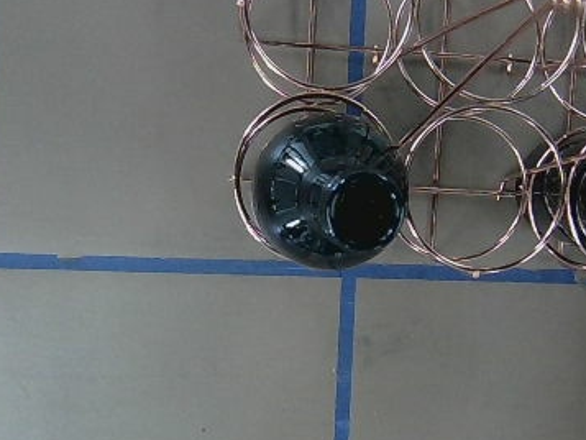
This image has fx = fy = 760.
the camera and the spot at x=263, y=66 less than 70 cm apart?
a: No
b: Yes
b

What is the depth value of the spot at x=450, y=186?
a: 26.0 cm
b: 49.7 cm
c: 95.2 cm
b

So is the spot at x=20, y=366 further from the camera than 30 cm, would you say?
a: No
b: Yes
b

